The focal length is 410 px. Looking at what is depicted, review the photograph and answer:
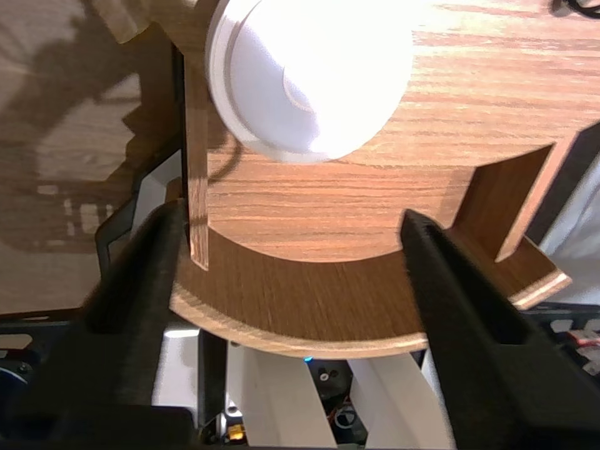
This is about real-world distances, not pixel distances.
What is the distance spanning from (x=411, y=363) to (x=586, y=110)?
252 mm

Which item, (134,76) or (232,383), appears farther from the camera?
(134,76)

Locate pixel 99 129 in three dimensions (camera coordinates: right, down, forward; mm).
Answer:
(-403, -194, 792)

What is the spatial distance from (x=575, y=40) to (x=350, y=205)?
0.201 metres

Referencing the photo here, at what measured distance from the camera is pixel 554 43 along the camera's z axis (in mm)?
228

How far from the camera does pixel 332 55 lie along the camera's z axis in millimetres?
154

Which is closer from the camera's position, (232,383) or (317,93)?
(317,93)

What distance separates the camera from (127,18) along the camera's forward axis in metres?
0.173

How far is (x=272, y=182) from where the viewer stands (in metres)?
0.360

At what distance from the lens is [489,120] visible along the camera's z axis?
9.75 inches

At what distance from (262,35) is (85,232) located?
0.902 metres

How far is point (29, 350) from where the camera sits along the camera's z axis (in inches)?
15.29

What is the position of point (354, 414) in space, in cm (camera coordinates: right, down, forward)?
(5.6, 19.6, 42.7)

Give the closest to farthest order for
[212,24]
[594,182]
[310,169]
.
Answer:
[212,24]
[310,169]
[594,182]

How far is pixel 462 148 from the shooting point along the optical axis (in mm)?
257

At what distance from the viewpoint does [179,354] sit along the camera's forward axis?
1.372 ft

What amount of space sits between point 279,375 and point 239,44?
0.296 metres

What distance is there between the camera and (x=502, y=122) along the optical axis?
0.822 ft

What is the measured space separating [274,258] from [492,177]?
208 mm

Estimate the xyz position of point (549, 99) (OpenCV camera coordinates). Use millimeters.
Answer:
(142, -72, 248)

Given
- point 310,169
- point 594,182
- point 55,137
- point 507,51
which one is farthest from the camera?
point 55,137

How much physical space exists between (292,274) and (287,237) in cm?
3.6

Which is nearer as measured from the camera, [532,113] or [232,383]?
[532,113]
